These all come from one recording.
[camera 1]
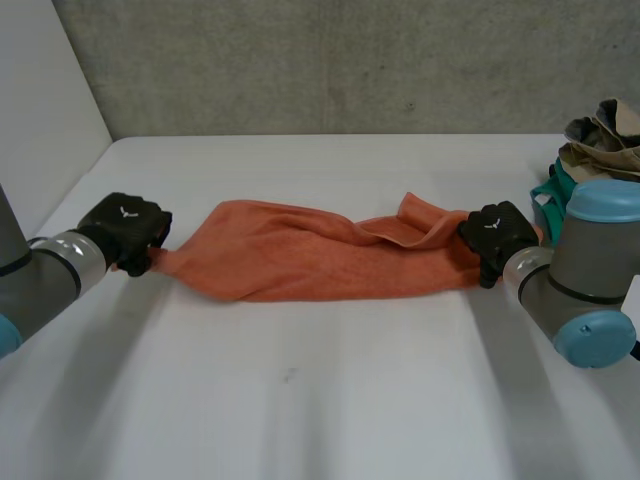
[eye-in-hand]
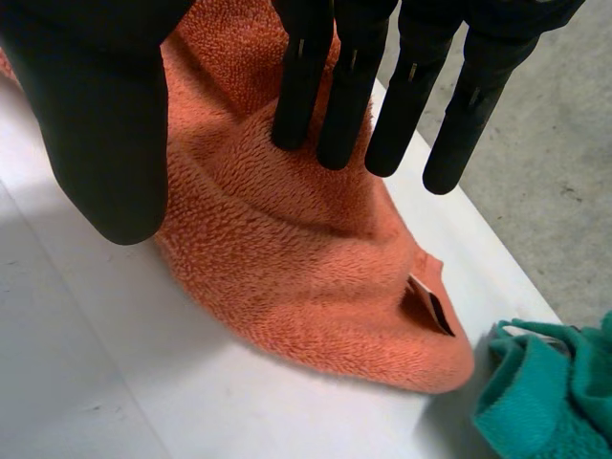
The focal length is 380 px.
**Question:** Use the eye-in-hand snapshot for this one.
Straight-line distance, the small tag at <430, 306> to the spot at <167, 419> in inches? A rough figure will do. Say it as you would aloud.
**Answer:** Six inches

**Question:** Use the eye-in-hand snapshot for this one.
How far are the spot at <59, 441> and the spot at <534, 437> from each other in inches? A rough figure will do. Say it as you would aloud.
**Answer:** Six inches

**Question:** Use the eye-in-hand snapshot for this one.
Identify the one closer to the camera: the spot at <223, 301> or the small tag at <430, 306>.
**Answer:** The spot at <223, 301>

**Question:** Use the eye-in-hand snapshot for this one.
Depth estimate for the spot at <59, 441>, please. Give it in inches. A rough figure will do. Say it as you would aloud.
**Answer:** Four inches

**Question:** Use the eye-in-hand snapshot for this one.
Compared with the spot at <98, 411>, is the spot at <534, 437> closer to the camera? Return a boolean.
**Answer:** False

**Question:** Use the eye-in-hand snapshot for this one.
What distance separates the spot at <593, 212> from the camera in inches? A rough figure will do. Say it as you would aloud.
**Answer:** Nineteen inches

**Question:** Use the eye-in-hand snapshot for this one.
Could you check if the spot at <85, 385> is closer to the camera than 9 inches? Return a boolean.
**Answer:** True

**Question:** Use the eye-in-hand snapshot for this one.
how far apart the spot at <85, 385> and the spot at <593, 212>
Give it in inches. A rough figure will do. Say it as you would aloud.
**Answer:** Twenty-three inches

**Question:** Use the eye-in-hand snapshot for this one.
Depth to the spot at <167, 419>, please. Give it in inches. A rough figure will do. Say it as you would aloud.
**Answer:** Four inches

